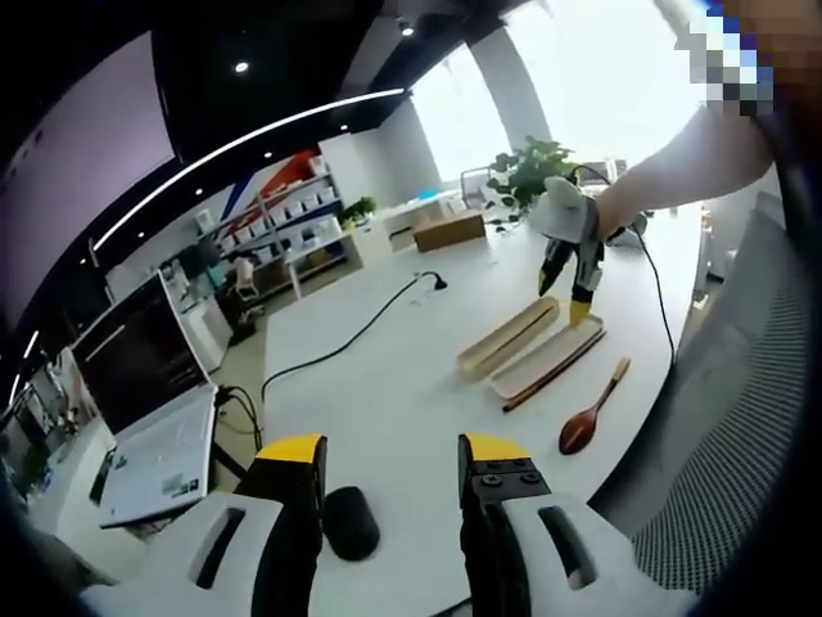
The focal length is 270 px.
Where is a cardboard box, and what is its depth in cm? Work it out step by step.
Location: (448, 230)
Edge pixels: (415, 239), (484, 221)
Size in the image = √((484 - 415)² + (239 - 221)²) = 71 px
True size ≈ 29.9 cm
Distance from the camera = focal length · true size / size in the image = 270 · 29.9 / 71 = 113.7 cm
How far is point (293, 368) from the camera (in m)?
0.615
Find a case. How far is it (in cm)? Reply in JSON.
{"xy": [545, 364], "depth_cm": 37.2}
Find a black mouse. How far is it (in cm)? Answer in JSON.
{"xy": [351, 521], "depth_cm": 23.2}
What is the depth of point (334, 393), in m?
0.495
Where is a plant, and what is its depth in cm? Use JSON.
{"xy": [533, 167], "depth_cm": 90.2}
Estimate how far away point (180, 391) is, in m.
0.371
